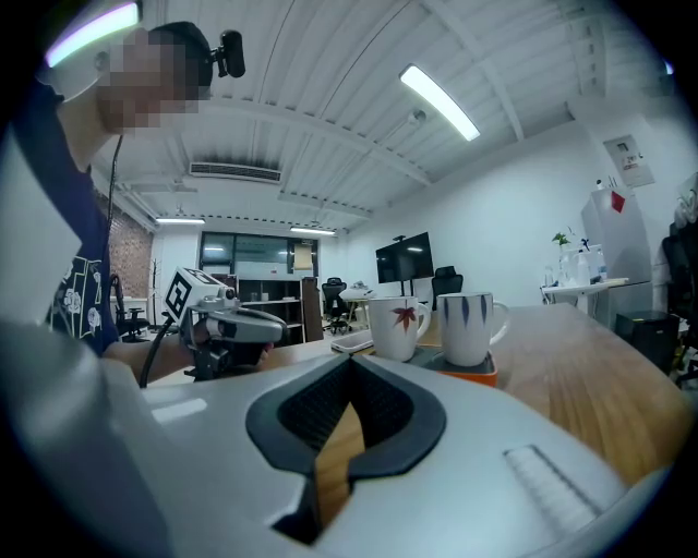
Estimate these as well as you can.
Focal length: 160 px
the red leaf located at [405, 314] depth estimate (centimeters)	21
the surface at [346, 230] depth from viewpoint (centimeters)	526
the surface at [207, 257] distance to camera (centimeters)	374
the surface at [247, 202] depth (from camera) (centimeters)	317
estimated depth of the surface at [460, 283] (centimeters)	213
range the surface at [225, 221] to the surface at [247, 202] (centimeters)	125
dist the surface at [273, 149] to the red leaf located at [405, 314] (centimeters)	285
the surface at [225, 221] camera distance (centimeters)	373
